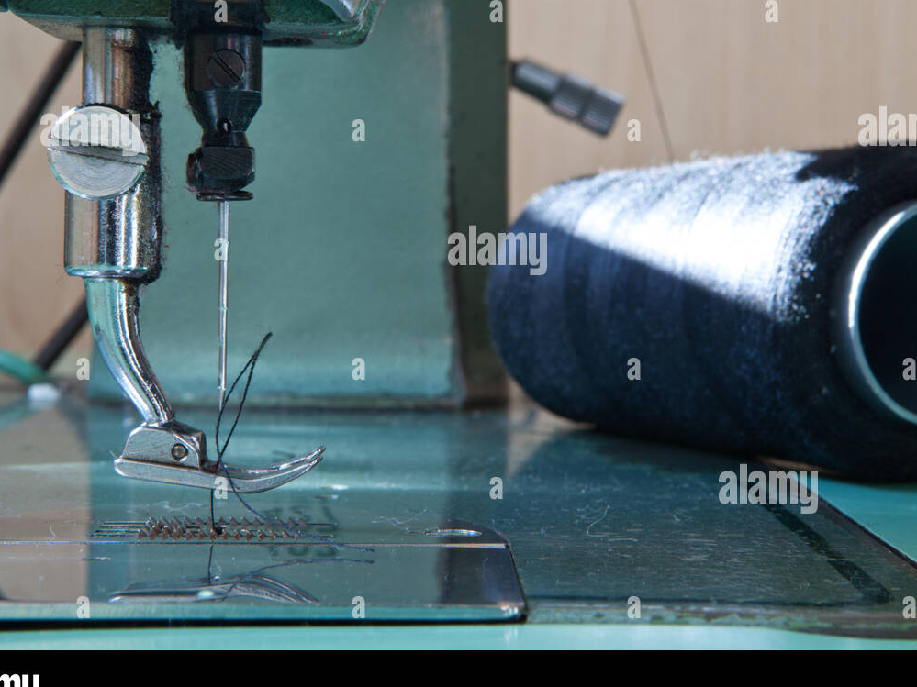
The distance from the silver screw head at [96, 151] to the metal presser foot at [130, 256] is 1.2 cm.
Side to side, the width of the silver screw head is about 1.0 cm.
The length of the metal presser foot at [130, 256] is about 4.9 cm.
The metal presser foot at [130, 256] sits 18.9 cm from the camera.
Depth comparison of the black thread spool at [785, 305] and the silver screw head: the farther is the black thread spool.
